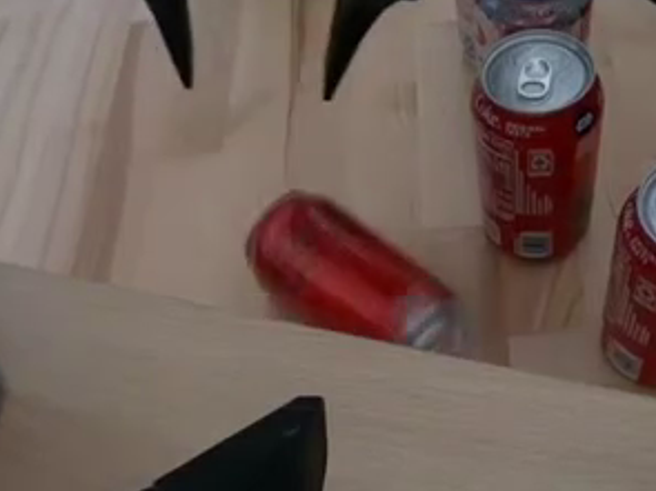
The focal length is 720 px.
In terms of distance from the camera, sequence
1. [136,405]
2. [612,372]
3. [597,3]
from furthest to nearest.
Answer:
[597,3] > [612,372] > [136,405]

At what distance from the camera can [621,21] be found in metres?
0.512

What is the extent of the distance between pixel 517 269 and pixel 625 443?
0.215m

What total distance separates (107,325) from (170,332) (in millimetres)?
26

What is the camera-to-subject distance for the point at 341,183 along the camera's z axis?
0.489 meters

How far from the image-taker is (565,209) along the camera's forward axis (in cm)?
37.9

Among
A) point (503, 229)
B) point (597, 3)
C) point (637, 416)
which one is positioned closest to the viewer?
point (637, 416)

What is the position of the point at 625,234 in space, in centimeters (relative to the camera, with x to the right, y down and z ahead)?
(12.6, -0.5, 29.1)

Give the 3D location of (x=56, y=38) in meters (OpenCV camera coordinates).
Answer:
(-0.216, -0.166, 0.644)

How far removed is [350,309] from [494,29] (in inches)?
6.65

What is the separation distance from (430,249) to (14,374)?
24.3cm

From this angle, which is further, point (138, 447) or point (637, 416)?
point (138, 447)

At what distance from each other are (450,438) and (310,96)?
14.14 inches

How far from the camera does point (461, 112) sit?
1.638ft

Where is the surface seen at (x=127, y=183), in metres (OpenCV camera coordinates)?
(-0.135, -0.042, 0.533)

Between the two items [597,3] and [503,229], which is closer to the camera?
[503,229]

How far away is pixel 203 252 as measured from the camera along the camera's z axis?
48.2cm

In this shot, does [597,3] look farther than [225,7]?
No

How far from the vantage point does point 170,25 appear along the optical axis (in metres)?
0.336

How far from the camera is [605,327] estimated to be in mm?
355

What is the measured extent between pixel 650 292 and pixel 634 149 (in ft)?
0.614

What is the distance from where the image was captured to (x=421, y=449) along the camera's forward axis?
228 mm

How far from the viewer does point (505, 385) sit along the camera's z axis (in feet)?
0.763
